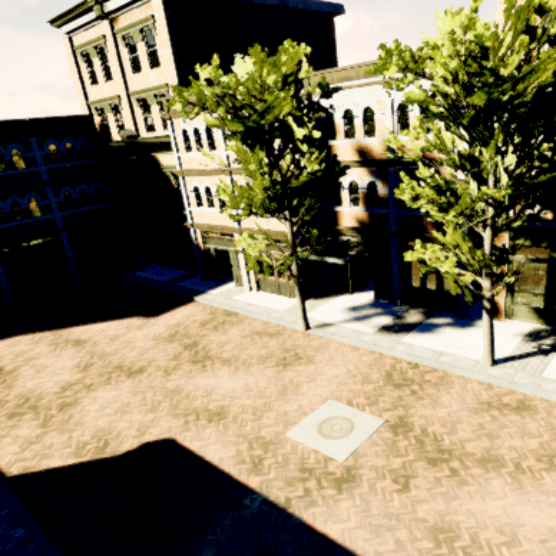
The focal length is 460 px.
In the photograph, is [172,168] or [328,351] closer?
[328,351]

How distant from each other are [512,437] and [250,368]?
9.04 metres

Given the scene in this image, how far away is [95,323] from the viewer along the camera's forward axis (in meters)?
23.5

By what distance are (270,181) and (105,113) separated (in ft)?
62.5

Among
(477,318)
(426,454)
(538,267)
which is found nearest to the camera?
(426,454)

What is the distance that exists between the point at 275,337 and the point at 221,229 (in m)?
8.01

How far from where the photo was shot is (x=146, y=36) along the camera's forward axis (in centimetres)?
2530

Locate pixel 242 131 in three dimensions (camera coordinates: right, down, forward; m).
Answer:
(-1.09, -4.89, 16.06)

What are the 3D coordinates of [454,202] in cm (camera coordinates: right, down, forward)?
(531, -222, 1341)

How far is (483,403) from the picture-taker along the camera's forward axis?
1265cm

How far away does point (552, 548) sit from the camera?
8.08 m

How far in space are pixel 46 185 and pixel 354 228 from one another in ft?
65.3

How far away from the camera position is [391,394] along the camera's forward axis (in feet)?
45.2

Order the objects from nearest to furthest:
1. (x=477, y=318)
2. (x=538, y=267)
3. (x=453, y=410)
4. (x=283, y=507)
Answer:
(x=283, y=507)
(x=453, y=410)
(x=538, y=267)
(x=477, y=318)

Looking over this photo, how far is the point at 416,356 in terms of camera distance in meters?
15.5

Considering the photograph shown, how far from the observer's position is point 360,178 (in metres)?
19.4

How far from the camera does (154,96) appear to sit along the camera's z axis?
26106 mm

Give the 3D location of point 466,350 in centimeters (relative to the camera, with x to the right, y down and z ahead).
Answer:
(663, 254, 1535)

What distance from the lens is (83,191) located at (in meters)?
31.5

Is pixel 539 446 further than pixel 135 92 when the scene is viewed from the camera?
No

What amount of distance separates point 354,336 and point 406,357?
2571 millimetres

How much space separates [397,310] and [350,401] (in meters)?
6.84

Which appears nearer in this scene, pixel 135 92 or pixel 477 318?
pixel 477 318
